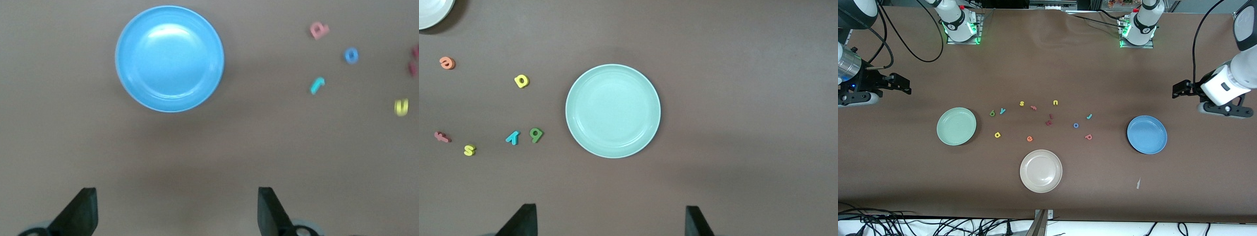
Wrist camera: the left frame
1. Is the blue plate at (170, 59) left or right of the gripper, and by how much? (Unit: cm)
3.8 left
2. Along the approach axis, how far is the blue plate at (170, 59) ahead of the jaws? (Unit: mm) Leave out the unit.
369
